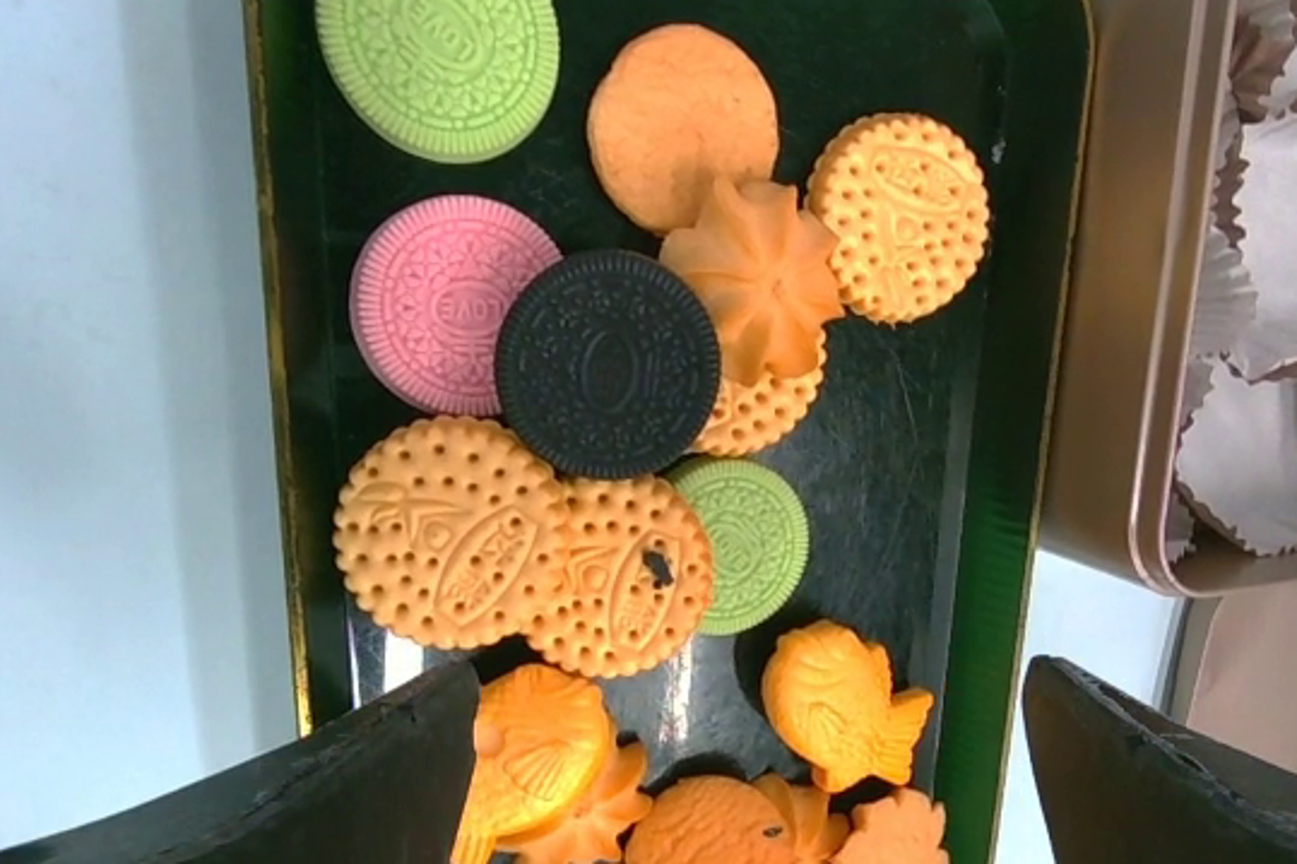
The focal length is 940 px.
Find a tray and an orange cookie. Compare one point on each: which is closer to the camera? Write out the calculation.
Tray: pixel (913, 458), depth ≈ 25.6 cm
Orange cookie: pixel (898, 186), depth ≈ 22.1 cm
Compare the depths: 22.1 < 25.6
Closer: orange cookie
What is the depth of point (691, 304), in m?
0.187
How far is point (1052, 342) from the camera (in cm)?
24.0
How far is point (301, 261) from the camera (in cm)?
17.9
